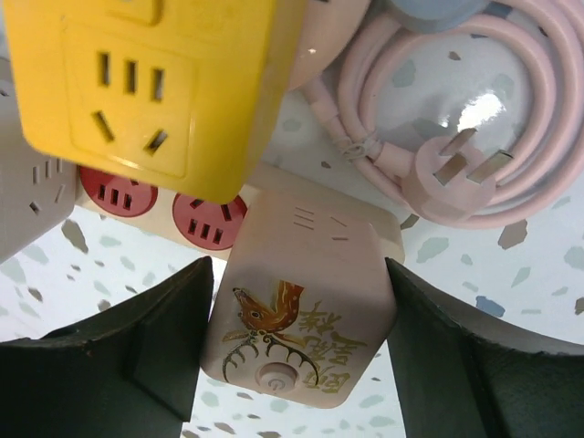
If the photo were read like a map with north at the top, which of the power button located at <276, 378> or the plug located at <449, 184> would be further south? The power button
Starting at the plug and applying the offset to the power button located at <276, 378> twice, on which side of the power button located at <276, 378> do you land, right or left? Left
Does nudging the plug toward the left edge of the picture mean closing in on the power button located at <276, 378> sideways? Yes
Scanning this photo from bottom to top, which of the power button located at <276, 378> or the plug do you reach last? The plug
